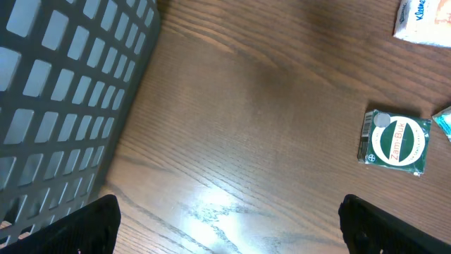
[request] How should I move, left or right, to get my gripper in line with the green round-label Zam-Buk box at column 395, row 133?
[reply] Right.
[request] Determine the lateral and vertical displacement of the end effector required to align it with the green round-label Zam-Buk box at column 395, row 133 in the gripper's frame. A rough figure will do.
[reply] 8 inches right, 2 inches down.
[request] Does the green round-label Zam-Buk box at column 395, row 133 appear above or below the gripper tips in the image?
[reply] Above.
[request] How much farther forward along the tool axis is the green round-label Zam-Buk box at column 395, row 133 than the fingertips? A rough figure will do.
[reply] Around 6 inches.
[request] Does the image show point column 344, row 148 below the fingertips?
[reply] No.
